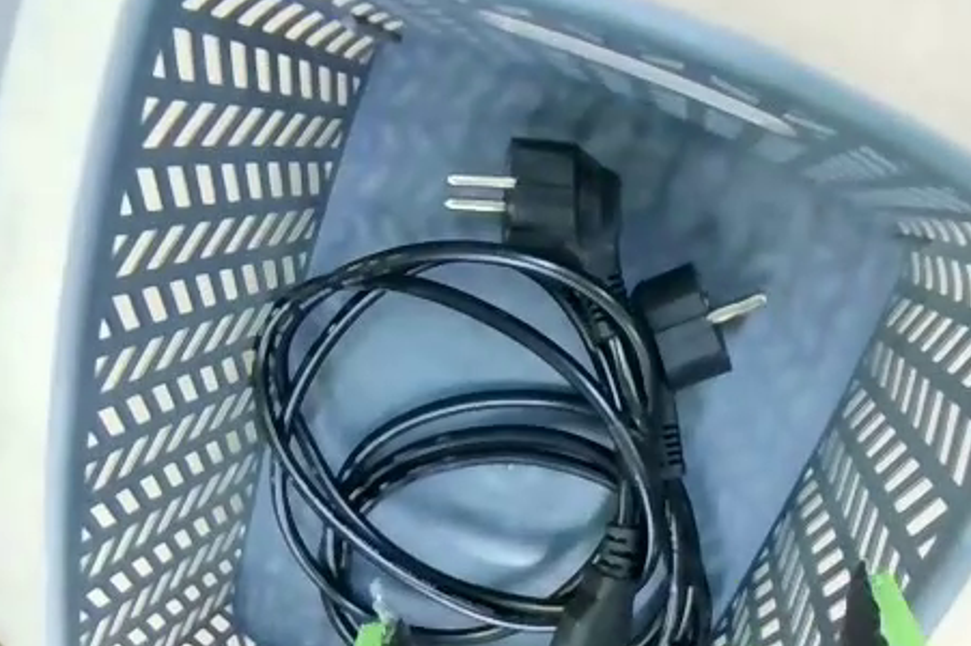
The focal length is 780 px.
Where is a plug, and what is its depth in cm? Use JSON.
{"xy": [670, 300], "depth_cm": 23.1}
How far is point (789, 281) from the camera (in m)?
0.25
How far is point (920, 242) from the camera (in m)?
0.22
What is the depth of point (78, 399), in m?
0.19
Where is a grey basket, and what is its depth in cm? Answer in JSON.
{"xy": [311, 67], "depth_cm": 22.3}
